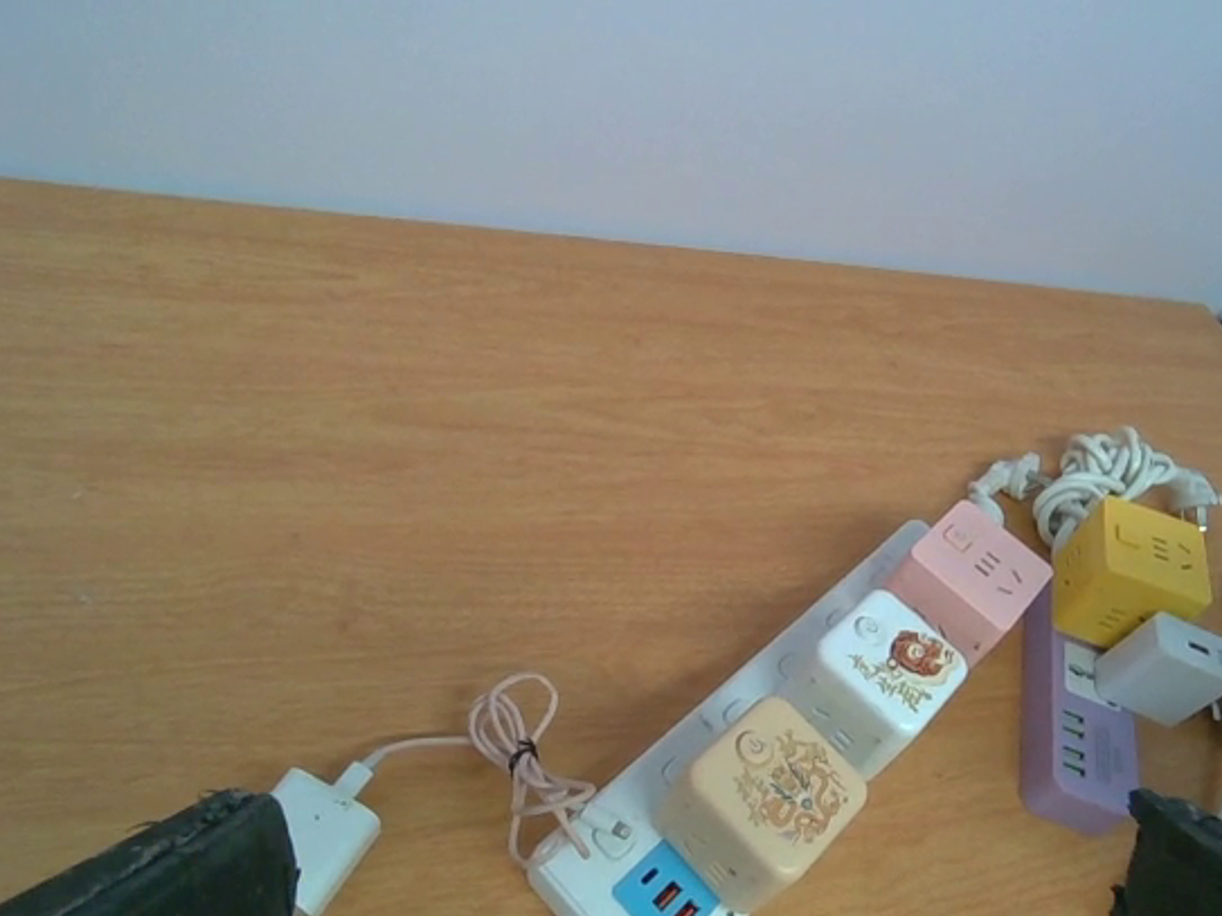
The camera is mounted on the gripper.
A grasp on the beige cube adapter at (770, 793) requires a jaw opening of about 7.2 centimeters.
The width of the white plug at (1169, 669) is 5.8 centimeters.
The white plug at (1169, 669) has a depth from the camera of 44.5 centimeters.
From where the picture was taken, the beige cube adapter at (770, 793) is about 32.5 centimeters away.
